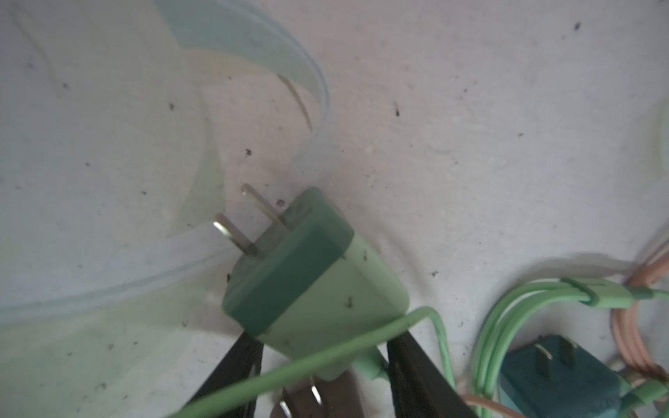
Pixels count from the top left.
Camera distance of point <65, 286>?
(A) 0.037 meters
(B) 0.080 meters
(B)
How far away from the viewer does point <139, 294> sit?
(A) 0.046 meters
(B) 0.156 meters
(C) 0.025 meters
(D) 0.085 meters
(D)
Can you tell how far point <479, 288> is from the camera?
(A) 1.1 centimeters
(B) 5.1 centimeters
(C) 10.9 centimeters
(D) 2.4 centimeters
(C)
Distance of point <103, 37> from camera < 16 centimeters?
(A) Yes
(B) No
(A)
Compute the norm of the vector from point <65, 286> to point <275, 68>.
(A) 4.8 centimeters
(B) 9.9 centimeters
(B)
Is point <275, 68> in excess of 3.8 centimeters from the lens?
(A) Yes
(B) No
(A)
